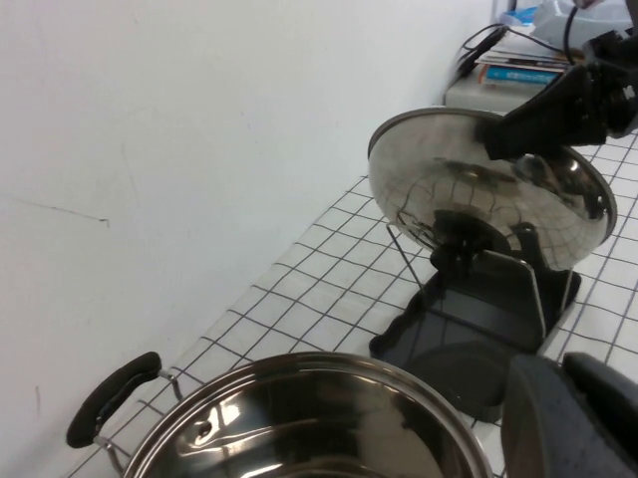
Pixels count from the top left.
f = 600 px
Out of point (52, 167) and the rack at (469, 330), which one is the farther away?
the rack at (469, 330)
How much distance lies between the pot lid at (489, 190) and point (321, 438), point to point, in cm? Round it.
23 cm
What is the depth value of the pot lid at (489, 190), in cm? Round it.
47 cm
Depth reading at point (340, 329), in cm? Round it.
68 cm
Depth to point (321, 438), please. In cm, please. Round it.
47 cm
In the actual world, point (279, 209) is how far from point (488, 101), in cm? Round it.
56 cm
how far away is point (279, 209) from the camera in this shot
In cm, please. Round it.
75 cm
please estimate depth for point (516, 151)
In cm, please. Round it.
41 cm
